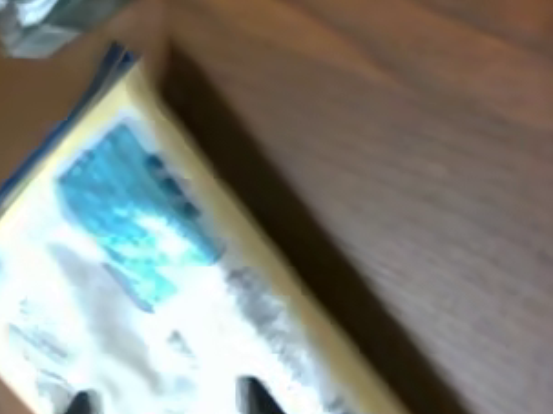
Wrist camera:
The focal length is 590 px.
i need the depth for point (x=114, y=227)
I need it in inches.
7.3 inches.
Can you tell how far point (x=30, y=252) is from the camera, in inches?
7.8 inches.
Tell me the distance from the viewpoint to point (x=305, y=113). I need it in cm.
19.2 centimetres.
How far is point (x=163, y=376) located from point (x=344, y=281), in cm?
6.5 centimetres.
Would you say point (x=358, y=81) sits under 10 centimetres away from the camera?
No.
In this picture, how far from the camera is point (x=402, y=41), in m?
0.176 metres.
